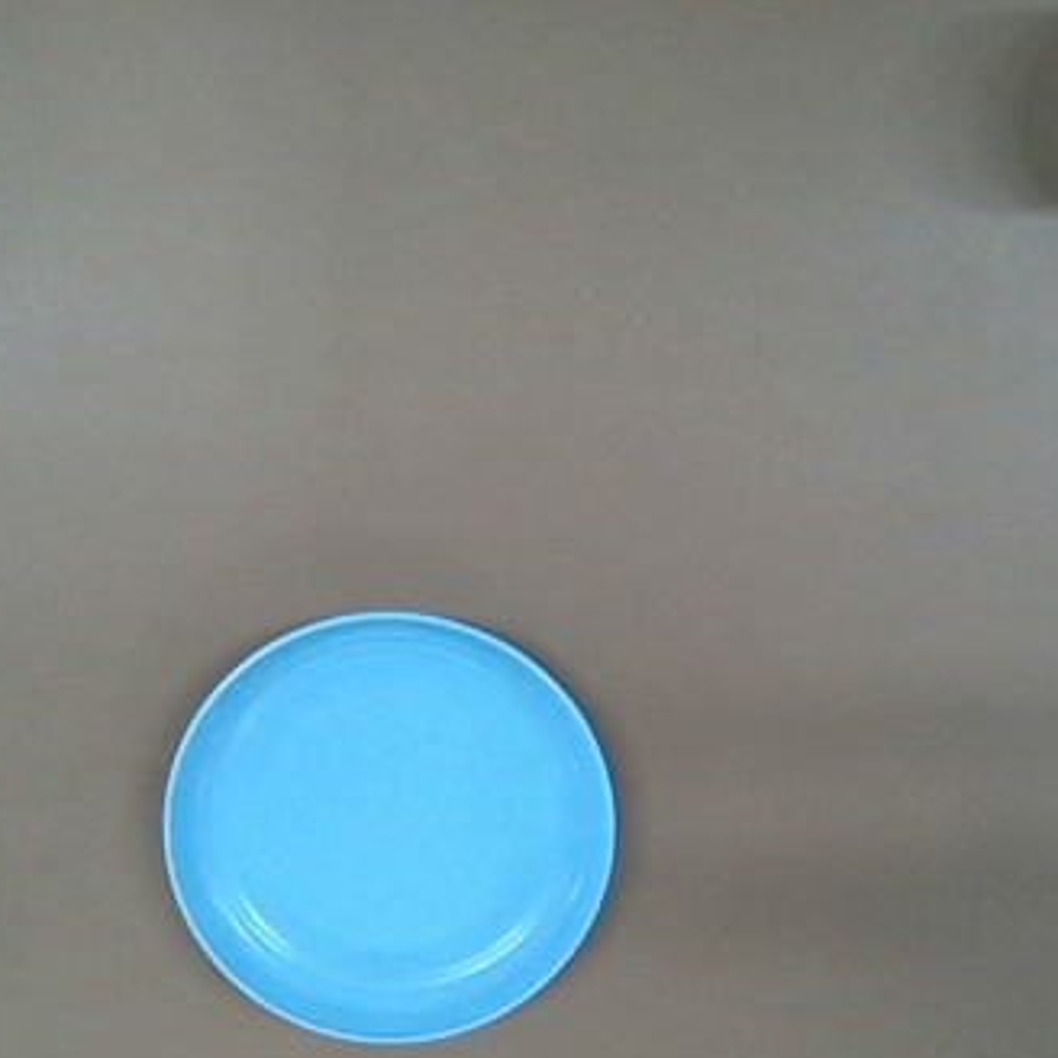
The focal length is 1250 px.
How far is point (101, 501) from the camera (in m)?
0.545
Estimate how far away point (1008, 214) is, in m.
0.524
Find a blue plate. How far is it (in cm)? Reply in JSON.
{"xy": [388, 814], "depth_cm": 56.7}
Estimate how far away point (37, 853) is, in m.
0.574
